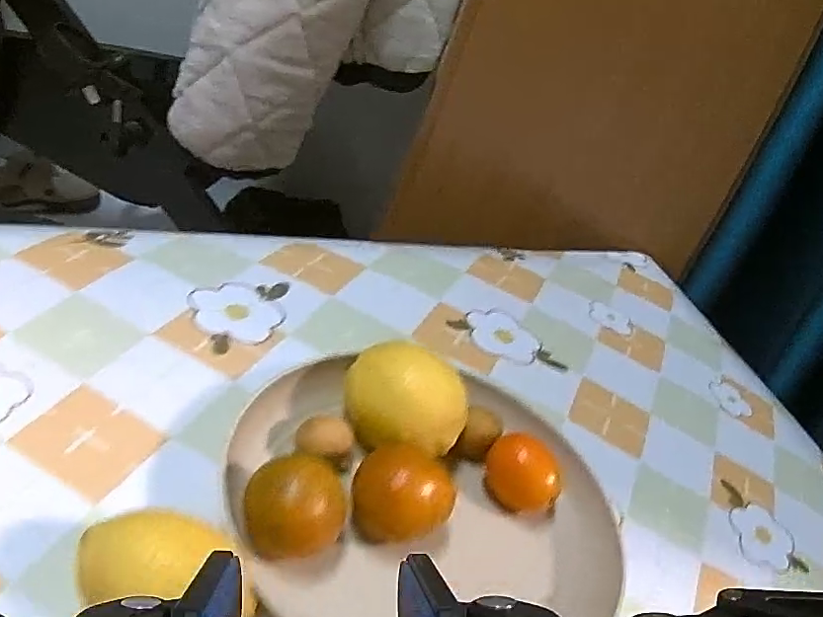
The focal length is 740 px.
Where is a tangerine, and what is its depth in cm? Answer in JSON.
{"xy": [401, 493], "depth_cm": 30.7}
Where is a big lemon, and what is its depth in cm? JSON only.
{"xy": [401, 390], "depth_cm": 33.7}
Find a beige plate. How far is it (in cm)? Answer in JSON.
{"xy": [335, 599], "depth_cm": 30.1}
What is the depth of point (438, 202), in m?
0.698
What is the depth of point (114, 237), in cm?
45.9
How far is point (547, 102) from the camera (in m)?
0.610
